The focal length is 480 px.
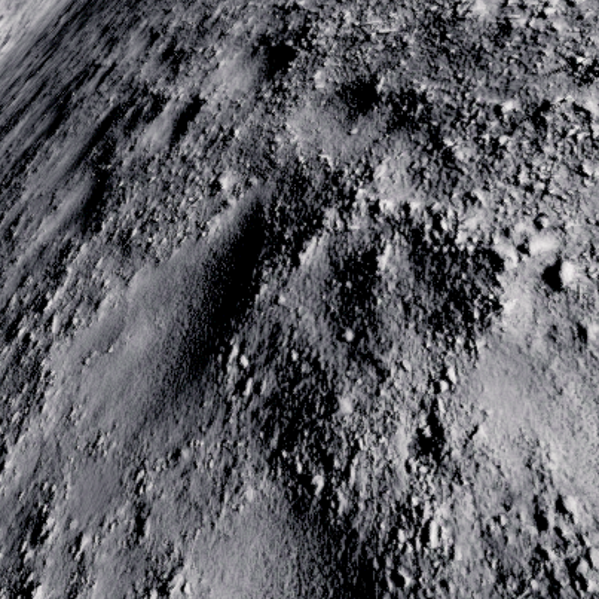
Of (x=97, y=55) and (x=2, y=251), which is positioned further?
(x=97, y=55)

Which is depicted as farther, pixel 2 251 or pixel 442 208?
pixel 2 251

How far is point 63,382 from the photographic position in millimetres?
2899

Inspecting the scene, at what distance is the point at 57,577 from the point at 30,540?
1.04 feet

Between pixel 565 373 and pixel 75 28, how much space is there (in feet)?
53.5

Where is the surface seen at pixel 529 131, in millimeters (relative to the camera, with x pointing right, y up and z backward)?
(985, 735, -2064)

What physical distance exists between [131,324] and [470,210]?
1981 millimetres

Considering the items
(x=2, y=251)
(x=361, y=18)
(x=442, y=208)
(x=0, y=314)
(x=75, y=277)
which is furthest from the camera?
(x=2, y=251)

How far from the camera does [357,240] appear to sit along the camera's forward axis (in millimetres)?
2245

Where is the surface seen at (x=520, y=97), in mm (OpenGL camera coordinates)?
(1015, 943, -2185)

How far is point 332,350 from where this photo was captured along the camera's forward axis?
6.57 feet

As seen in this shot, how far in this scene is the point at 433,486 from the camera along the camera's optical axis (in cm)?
158

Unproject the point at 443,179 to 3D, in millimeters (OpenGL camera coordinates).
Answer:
(647, 558, -2169)

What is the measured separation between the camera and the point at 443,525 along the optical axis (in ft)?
4.97

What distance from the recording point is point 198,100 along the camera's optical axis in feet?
14.0

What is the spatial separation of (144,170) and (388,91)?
2331 millimetres

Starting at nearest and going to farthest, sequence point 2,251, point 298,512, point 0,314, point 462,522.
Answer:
point 462,522 → point 298,512 → point 0,314 → point 2,251

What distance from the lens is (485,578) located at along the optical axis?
4.63 feet

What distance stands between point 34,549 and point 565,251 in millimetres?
2578

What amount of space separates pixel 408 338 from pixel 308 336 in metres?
0.43

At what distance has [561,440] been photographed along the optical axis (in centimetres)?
148

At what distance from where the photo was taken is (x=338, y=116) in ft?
9.36

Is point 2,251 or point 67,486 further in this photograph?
point 2,251
